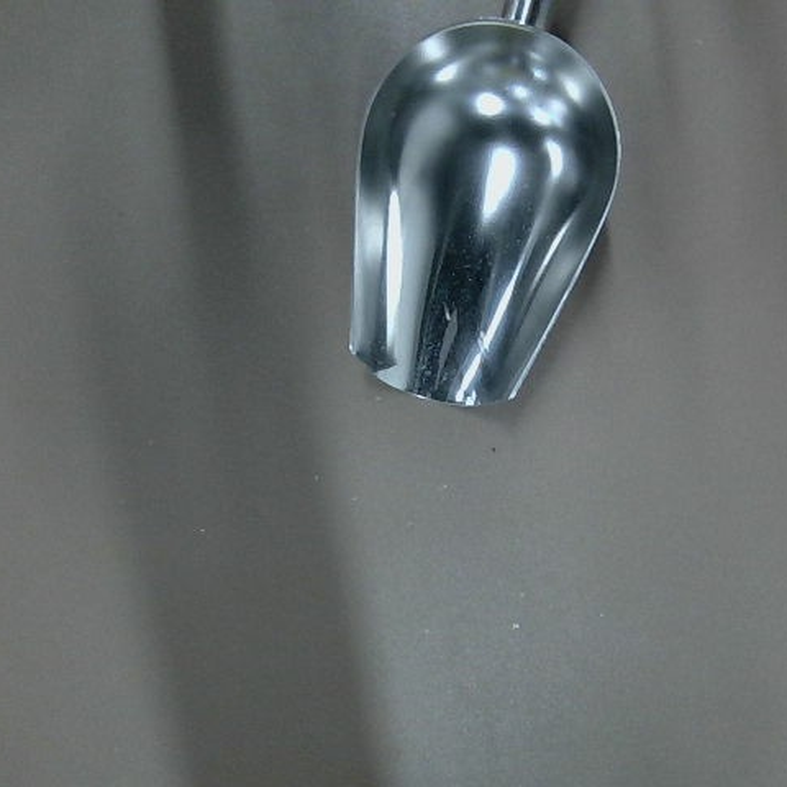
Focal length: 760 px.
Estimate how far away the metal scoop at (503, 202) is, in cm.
29.3
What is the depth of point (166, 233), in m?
0.317
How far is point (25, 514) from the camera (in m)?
0.323
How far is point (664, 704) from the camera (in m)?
0.340
